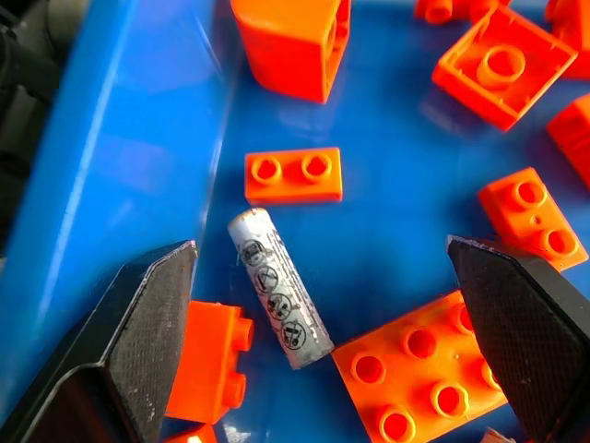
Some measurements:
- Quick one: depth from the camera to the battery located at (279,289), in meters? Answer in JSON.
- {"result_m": 0.110}
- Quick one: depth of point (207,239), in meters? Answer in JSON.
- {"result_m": 0.128}
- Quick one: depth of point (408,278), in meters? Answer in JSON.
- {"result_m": 0.118}
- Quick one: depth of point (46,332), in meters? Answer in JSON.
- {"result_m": 0.064}
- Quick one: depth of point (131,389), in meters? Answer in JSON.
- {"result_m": 0.061}
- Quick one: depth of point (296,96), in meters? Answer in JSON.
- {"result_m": 0.138}
